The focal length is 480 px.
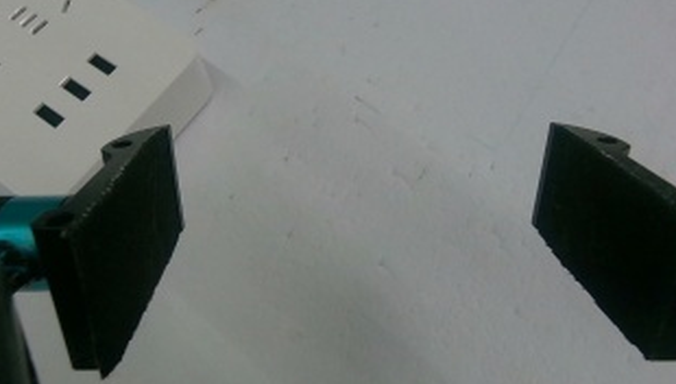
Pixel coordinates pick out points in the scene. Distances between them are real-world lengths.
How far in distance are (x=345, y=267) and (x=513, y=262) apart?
0.215 feet

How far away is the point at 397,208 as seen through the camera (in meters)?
0.19

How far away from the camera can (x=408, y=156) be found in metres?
0.20

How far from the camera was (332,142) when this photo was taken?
204mm

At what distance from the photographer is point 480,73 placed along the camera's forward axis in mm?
220

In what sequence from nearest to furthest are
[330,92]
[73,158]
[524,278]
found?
[73,158]
[524,278]
[330,92]

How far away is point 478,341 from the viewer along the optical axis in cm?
17.7

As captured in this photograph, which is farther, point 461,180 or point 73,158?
point 461,180

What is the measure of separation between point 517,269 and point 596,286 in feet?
0.32

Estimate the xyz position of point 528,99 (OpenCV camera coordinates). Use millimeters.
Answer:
(86, -42, 215)

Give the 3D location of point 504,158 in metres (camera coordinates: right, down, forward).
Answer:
(0.071, -0.015, 0.204)

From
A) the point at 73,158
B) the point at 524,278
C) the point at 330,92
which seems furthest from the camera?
the point at 330,92

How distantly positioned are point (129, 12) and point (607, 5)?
226mm

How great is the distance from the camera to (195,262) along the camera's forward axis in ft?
0.60

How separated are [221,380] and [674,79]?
23.6cm

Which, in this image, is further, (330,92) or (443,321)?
(330,92)

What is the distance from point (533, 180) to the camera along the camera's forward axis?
20.1 cm

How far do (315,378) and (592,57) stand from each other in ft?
0.62

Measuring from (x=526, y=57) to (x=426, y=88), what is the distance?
0.05m

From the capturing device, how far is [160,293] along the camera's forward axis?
179mm

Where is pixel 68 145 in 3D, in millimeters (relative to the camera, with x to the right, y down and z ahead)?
(-98, -17, 167)

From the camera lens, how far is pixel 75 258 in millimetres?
69
